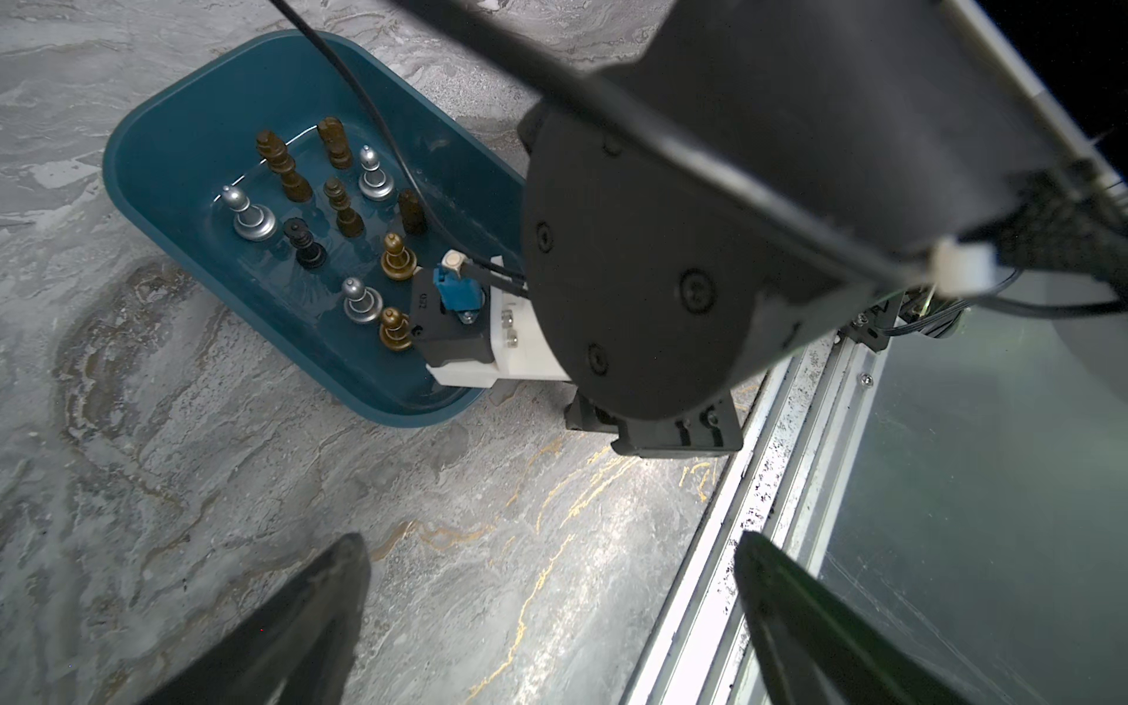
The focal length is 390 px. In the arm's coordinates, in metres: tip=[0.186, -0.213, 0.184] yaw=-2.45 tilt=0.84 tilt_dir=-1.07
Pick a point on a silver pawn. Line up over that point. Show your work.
Silver pawn: at (256, 224)
Where the gripper would land: (502, 513)
Gap right in the image ≈ -0.171 m
Gap up in the image ≈ 0.169 m
Image right, in the arm's axes = (cos(yaw), sin(yaw)) = (cos(-2.45), sin(-2.45)) = (-0.770, -0.638)
Image up, in the arm's axes = (-sin(yaw), cos(yaw)) = (0.638, -0.770)
Move = gap right × image right + gap up × image up = -0.171 × (-0.770, -0.638) + 0.169 × (0.638, -0.770) = (0.239, -0.021) m
New position = tip + move = (0.186, -0.213) + (0.239, -0.021) = (0.425, -0.234) m
Distance to move = √(0.239² + (-0.021)²) = 0.240 m
Lined up already (within 0.02 m)? 0.240 ≥ 0.02, so no
